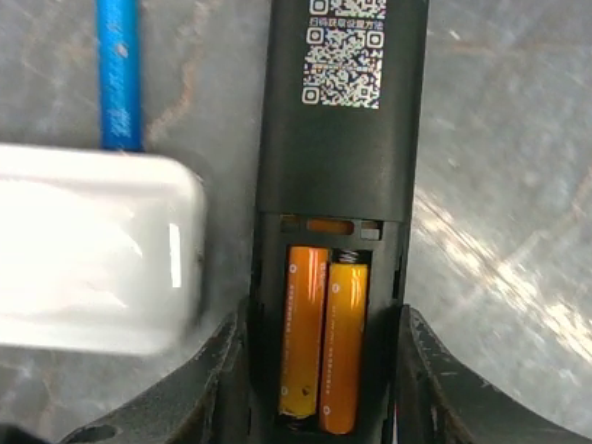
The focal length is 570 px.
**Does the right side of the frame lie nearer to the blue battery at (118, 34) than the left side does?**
no

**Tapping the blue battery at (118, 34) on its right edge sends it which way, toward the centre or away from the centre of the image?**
away from the centre

